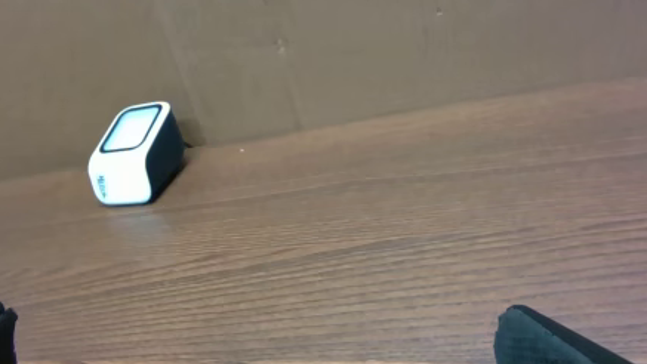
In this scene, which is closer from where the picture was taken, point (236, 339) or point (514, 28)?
point (236, 339)

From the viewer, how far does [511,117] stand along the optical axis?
544 millimetres

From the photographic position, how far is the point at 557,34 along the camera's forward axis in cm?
55.0

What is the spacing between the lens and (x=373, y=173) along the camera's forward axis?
0.51 meters

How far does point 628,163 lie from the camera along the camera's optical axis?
1.403 feet

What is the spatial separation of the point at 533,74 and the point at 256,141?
349 mm

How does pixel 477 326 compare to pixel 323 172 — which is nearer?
pixel 477 326

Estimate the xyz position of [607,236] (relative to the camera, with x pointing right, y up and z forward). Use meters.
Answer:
(0.196, -0.037, 0.361)

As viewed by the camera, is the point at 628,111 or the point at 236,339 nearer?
the point at 236,339

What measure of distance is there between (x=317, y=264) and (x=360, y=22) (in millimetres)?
310

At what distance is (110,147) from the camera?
57.2 cm

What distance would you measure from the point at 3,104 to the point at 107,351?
56.5 centimetres

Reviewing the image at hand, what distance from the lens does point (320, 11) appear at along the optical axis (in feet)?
1.86

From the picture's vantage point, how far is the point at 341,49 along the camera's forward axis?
0.59 metres

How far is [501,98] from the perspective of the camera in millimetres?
590

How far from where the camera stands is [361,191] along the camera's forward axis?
1.591 feet

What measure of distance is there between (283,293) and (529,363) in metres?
0.30

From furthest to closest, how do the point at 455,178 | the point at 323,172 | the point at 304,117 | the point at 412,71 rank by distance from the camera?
the point at 304,117, the point at 412,71, the point at 323,172, the point at 455,178

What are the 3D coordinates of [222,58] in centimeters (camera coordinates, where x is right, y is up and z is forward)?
(-13.4, 16.4, 61.7)

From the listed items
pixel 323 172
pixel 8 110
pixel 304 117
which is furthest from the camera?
pixel 8 110

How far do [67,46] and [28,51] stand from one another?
7.1cm

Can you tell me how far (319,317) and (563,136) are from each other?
0.30m

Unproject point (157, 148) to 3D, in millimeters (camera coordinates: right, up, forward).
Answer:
(-204, 41, 570)
